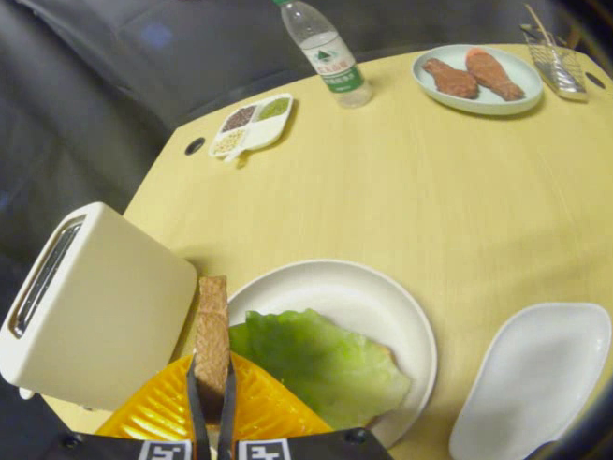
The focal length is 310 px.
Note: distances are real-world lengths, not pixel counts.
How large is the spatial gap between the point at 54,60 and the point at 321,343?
969mm

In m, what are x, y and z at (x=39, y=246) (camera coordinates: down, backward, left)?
(0.045, -0.553, 0.656)

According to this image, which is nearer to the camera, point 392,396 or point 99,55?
point 392,396

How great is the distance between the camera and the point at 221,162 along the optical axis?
50.4 centimetres

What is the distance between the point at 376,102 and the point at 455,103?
0.131 metres

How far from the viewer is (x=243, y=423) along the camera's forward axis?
80 mm

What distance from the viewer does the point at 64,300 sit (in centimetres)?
17.7

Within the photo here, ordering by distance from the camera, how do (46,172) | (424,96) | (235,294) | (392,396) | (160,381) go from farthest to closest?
(46,172) > (424,96) > (235,294) > (392,396) > (160,381)

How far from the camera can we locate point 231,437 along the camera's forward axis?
0.069 meters

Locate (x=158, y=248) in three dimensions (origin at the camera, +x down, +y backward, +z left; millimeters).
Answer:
(21, -280, 146)

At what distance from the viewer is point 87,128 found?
2.093 ft

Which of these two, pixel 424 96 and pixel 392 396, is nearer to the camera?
pixel 392 396

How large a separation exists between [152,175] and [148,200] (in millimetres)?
109

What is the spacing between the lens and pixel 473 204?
27.0 cm

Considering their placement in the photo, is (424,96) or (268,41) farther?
(268,41)

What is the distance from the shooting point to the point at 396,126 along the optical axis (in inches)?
14.78

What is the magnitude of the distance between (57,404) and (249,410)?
471mm

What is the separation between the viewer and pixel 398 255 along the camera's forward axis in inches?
10.97

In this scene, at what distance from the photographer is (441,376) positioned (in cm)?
19.9

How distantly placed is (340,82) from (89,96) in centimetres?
69.5

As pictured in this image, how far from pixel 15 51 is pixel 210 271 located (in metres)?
0.897

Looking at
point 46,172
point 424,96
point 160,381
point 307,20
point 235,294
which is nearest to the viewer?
point 160,381

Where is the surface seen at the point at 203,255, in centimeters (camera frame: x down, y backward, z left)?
(3.8, -38.7, 13.5)
